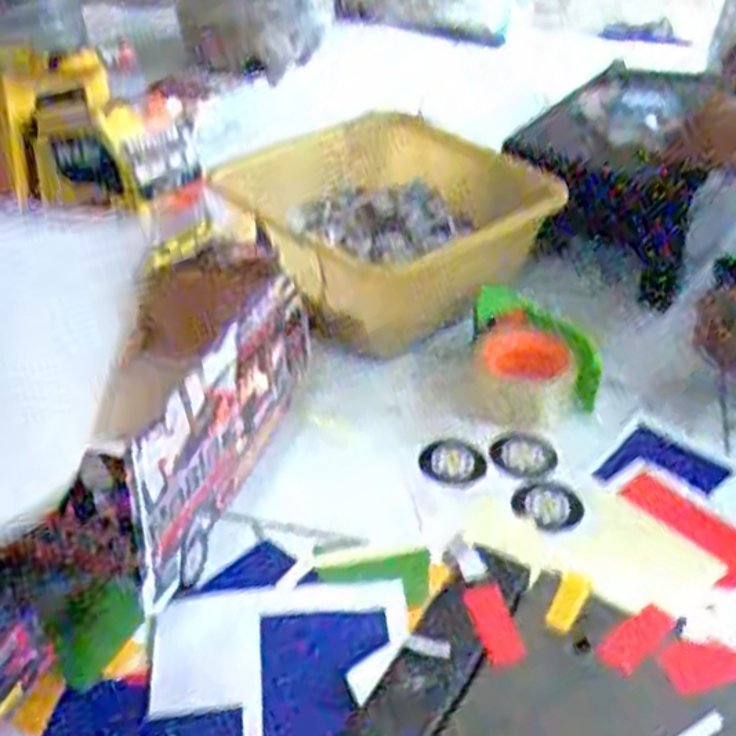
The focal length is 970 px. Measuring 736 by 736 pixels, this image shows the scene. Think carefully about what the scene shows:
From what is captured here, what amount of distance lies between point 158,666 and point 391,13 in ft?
4.25

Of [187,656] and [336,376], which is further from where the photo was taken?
[336,376]

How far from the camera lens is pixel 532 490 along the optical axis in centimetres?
77.4

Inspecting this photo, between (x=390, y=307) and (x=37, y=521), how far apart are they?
0.42 metres

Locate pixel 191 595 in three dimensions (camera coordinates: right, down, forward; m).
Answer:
(-0.125, 0.162, 0.693)

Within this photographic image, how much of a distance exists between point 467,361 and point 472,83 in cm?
90.7

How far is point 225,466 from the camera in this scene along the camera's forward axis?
0.68 metres

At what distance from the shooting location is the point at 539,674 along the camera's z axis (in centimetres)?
42.0

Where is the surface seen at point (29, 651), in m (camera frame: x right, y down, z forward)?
(-0.200, 0.167, 0.578)

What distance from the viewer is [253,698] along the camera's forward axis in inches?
24.50

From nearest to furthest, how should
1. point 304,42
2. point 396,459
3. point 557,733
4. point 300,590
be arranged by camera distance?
1. point 557,733
2. point 300,590
3. point 396,459
4. point 304,42

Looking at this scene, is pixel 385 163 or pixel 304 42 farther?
pixel 304 42

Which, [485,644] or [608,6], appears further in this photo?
[608,6]

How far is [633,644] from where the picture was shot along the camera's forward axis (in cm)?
43.0

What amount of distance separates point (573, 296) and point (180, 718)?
60.0 cm

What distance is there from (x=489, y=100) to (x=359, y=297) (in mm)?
912

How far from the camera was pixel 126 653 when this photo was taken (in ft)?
2.17

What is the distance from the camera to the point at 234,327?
0.65 m

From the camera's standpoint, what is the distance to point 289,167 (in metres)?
1.04

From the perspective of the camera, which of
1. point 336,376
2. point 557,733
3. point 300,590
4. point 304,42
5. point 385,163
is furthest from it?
point 304,42

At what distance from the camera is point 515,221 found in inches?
34.04

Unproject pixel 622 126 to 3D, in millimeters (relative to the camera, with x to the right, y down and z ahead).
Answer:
(267, -254, 1017)

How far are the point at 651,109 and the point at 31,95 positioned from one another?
25.37 inches
